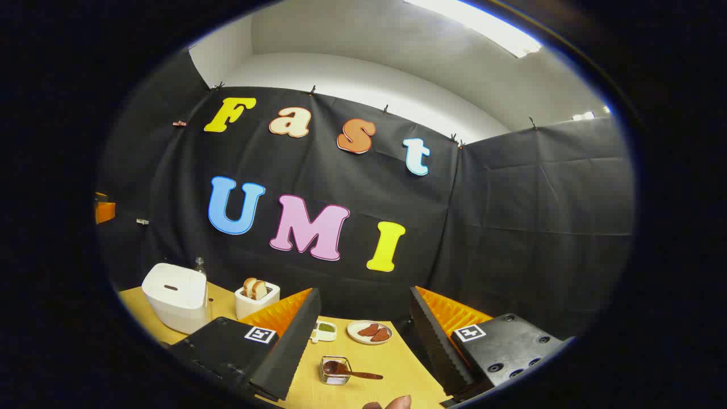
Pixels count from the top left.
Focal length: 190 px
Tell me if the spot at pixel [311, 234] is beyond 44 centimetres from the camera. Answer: Yes.
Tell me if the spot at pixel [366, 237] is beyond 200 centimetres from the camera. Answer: No.
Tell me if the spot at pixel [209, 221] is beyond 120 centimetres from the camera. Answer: No.
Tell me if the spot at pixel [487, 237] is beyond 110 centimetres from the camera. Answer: No.
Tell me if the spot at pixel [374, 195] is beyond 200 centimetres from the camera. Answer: No.
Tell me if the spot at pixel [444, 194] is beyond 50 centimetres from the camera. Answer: Yes.
